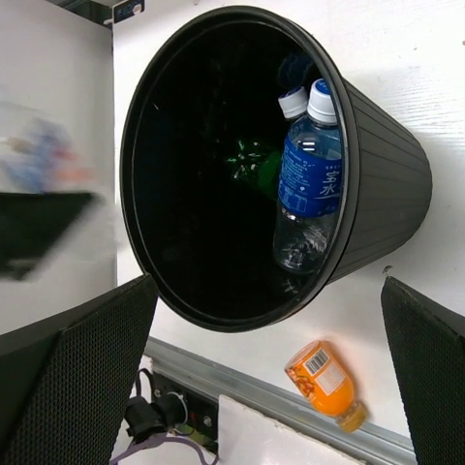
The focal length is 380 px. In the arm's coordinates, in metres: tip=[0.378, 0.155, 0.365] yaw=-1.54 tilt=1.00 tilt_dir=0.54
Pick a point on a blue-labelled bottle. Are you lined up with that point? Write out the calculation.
Blue-labelled bottle: at (310, 174)
Spot straight below the gripper: (463, 239)
Offset right in the image ≈ -0.081 m
Offset up in the image ≈ 0.060 m
Image right, in the arm's axes = (cos(yaw), sin(yaw)) = (cos(-1.54), sin(-1.54)) = (0.031, -1.000)
Image up, in the arm's axes = (-sin(yaw), cos(yaw)) = (1.000, 0.031)
Move = offset right * image right + offset up * image up = -0.081 * (0.031, -1.000) + 0.060 * (1.000, 0.031) = (0.057, 0.083) m
Goal = tip + move = (0.378, 0.155) + (0.057, 0.083) = (0.435, 0.238) m
Length of the move = sqrt(0.057^2 + 0.083^2) = 0.101 m
Lined up (within 0.02 m)? 0.101 >= 0.02, so no
